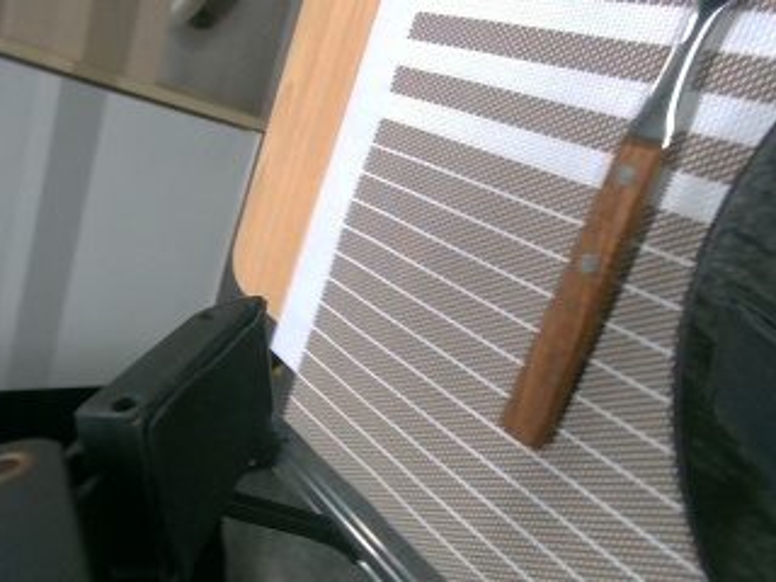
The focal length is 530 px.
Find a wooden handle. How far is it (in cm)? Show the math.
Location: (566, 335)
Edges: (523, 439), (647, 142)
Size in pixels = √((647 - 523)² + (439 - 142)²) = 322 px
Actual size ≈ 9.7 cm
Distance from the camera = focal length × actual size / size in pixels = 530 × 9.7 / 322 = 16.0 cm
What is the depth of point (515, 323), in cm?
18.4
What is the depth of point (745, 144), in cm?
14.0
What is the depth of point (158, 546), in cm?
6.3
